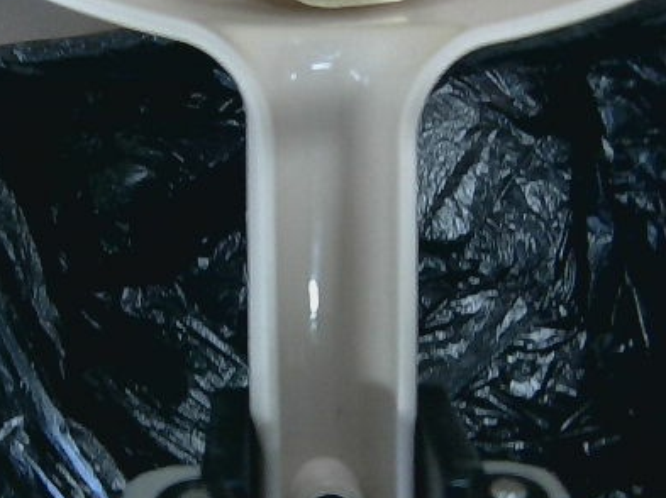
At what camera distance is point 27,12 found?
0.38 metres

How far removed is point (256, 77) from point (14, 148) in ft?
0.60

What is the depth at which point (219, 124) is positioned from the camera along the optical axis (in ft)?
1.08

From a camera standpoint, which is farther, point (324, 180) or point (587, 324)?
point (587, 324)

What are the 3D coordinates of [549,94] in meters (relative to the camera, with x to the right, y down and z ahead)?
(0.094, -0.067, 0.351)

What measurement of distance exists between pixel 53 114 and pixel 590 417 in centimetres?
26.8

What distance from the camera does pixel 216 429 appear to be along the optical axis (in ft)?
0.45

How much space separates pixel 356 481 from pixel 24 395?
0.20 m

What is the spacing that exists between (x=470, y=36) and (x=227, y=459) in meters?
0.09

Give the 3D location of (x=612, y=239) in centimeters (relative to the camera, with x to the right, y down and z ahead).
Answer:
(12.0, -0.4, 35.2)

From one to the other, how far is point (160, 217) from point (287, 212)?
0.615 feet

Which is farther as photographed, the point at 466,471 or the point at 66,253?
the point at 66,253

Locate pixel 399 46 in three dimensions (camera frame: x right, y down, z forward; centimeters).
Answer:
(1.2, -3.8, 15.0)

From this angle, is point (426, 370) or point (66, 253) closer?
point (66, 253)

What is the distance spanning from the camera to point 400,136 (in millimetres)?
148

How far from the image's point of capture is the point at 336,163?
0.15 meters

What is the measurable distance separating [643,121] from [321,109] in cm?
22.7

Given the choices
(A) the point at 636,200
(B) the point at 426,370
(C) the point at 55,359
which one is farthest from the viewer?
(B) the point at 426,370

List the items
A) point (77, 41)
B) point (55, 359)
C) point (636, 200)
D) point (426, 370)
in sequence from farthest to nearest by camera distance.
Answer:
point (426, 370), point (636, 200), point (55, 359), point (77, 41)

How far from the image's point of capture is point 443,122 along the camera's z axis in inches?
14.24

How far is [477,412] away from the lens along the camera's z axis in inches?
14.96

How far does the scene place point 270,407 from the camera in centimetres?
14.5

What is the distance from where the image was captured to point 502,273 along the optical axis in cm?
37.0
